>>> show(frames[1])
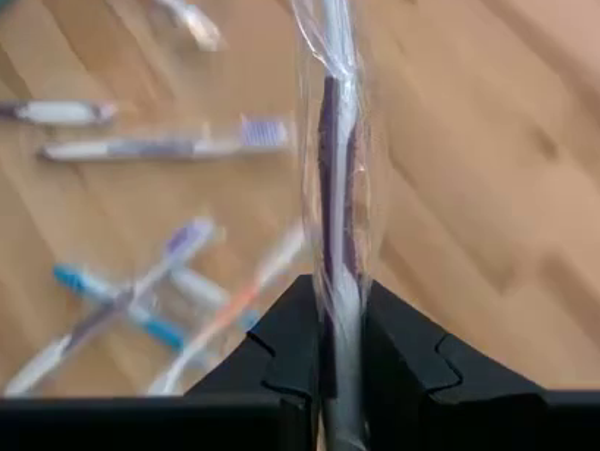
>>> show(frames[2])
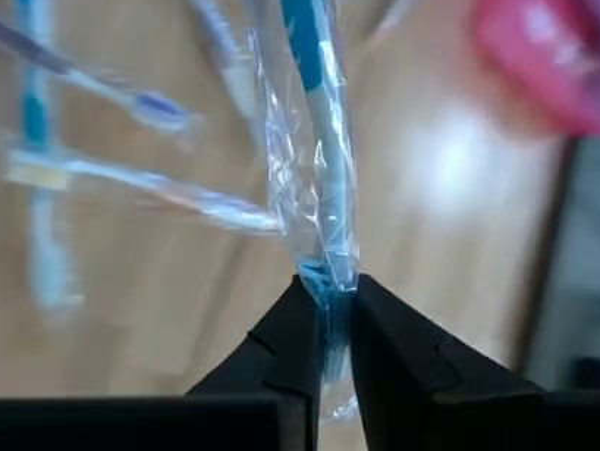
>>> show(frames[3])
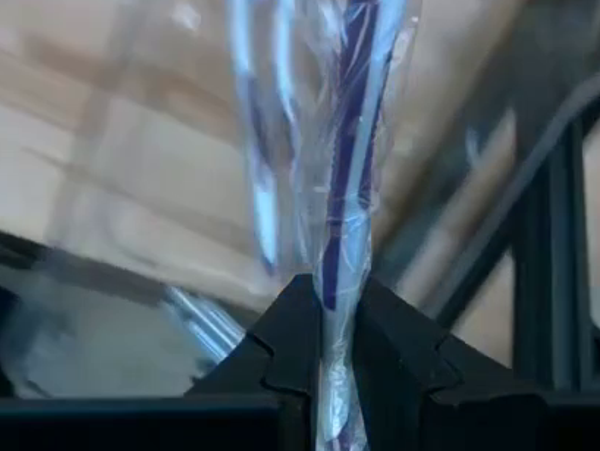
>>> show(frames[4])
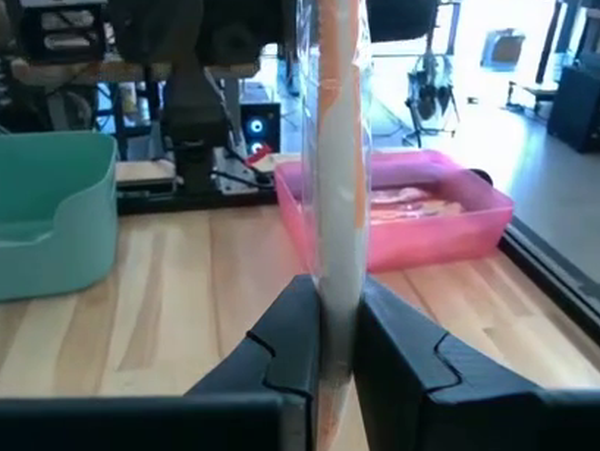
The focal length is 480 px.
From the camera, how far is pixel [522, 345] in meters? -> Roughly 0.45 m.
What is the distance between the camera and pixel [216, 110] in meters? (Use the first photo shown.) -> Its depth is about 0.33 m.
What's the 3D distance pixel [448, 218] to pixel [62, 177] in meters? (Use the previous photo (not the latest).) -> My estimate is 0.22 m.
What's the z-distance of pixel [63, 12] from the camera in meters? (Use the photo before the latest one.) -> That's 0.22 m.
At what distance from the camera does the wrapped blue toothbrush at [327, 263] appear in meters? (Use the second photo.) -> I'd say 0.09 m.
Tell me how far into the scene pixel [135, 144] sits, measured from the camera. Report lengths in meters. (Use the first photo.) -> Somewhere near 0.33 m.
